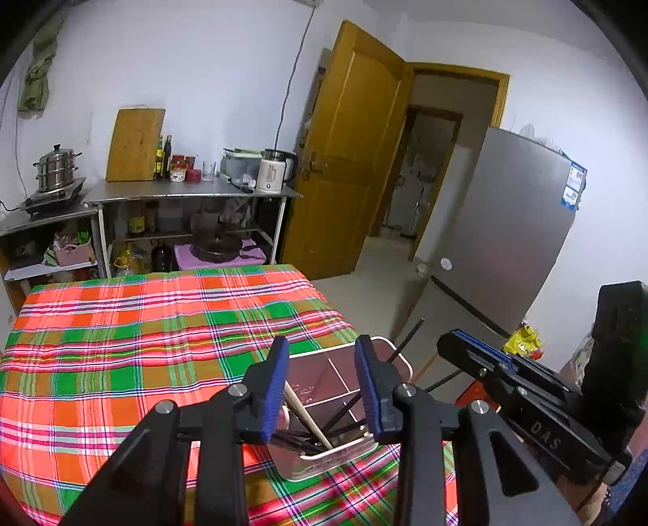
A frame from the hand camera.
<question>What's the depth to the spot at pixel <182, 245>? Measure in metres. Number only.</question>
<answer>1.35</answer>
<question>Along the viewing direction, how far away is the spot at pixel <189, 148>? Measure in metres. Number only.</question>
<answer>1.22</answer>
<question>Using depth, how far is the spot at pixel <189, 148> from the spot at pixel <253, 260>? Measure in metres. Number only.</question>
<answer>0.82</answer>
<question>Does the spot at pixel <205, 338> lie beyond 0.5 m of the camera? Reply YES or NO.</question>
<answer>NO</answer>
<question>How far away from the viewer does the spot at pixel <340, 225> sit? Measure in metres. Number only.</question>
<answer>1.87</answer>
